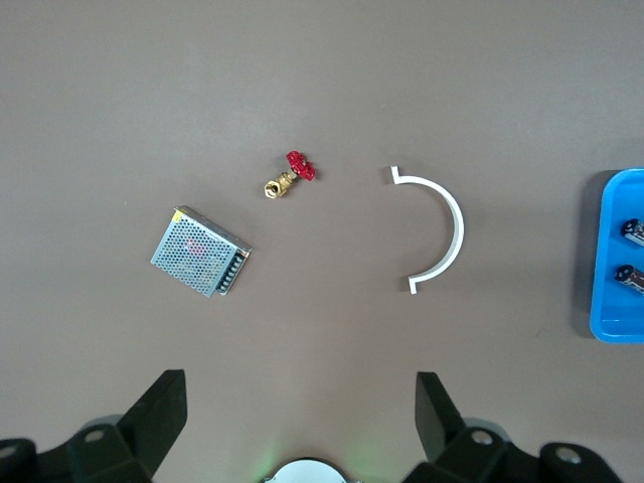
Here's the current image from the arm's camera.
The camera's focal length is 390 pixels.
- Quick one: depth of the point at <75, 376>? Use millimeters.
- 713 millimeters
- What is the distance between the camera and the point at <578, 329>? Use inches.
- 24.6 inches
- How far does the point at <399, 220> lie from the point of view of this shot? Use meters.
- 0.607 meters
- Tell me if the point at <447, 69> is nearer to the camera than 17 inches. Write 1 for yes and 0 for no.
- 0
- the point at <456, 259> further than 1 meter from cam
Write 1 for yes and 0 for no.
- 0
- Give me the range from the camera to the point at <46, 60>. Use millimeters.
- 590 millimeters
